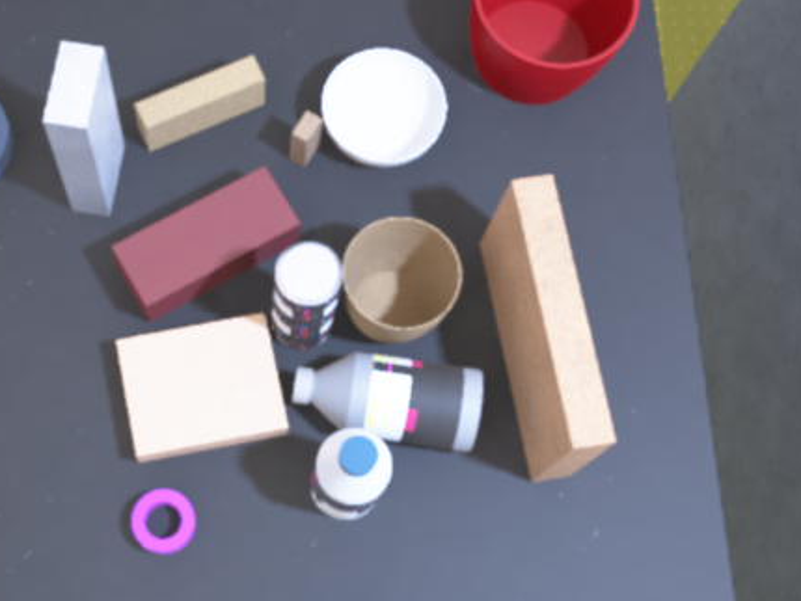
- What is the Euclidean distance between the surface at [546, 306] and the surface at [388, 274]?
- 0.19 m
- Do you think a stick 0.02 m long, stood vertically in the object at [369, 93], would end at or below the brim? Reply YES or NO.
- YES
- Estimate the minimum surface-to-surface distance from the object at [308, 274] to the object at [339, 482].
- 0.09 m
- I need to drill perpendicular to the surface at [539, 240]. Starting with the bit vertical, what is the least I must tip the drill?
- 0 degrees
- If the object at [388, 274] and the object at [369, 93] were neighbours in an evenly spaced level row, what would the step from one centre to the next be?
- 0.18 m
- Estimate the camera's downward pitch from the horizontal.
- 71 degrees
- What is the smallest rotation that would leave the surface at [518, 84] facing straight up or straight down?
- 80 degrees
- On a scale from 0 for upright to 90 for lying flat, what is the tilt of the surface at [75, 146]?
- 0 degrees
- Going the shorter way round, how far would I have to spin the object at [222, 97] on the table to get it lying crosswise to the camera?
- 27 degrees
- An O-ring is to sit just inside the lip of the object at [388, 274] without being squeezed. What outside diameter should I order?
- 0.09 m
